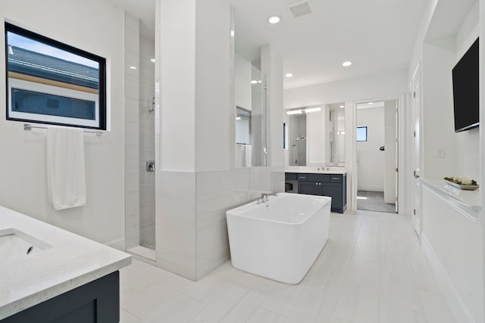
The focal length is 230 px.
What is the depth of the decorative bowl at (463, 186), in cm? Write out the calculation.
Edge pixels: (446, 183), (478, 188)
True size ≈ 24.1 cm
Size in the image = √((478 − 446)² + (188 − 183)²) = 32 px
Distance = focal length × true size ÷ size in the image = 230 × 24.1 ÷ 32 = 173.2 cm
